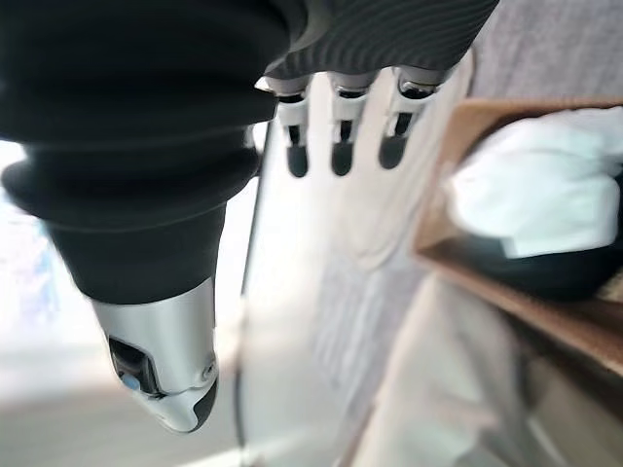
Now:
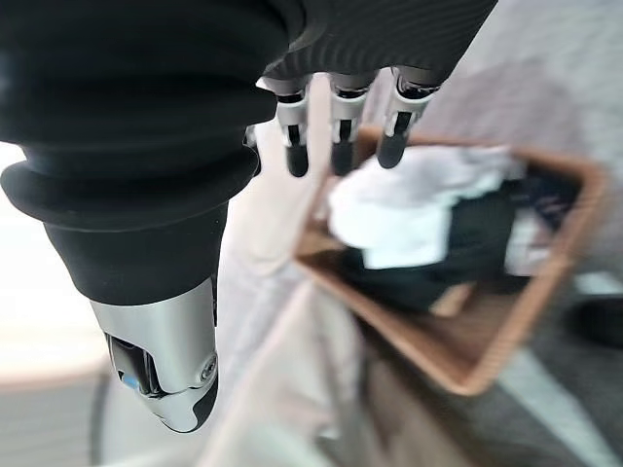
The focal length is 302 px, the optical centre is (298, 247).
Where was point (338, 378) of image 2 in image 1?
[492, 377]
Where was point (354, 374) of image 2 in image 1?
[511, 372]
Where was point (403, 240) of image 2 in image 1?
[556, 224]
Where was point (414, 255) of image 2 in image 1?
[572, 238]
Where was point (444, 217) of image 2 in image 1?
[607, 190]
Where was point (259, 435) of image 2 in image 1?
[417, 436]
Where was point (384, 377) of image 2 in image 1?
[550, 374]
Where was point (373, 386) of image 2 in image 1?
[534, 384]
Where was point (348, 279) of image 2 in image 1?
[480, 269]
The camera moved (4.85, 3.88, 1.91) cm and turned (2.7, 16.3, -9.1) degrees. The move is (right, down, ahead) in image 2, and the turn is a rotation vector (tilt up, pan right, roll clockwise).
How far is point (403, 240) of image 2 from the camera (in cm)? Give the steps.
In image 1: (556, 224)
Lens distortion: small
Without the rotation = (556, 224) rotated by (-2.7, -16.3, 9.1) degrees = (433, 269)
Shift in x = 433 − 403 = 30 px
Pixels from centre = 433 − 298 = 135 px
Depth = (focal length × move right − pixels from centre × move ahead) ÷ shift = (302 × 4.85 − 135 × 1.91) ÷ 30 = (1464.7 − 257.85) ÷ 30 = 1206.85 ÷ 30 = 40.2 cm
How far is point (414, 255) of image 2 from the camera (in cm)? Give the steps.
In image 1: (572, 238)
Lens distortion: small
Without the rotation = (572, 238) rotated by (-2.7, -16.3, 9.1) degrees = (443, 282)
Shift in x = 443 − 414 = 29 px
Pixels from centre = 443 − 298 = 145 px
Depth = (focal length × move right − pixels from centre × move ahead) ÷ shift = (302 × 4.85 − 145 × 1.91) ÷ 29 = (1464.7 − 276.95) ÷ 29 = 1187.75 ÷ 29 = 41.0 cm
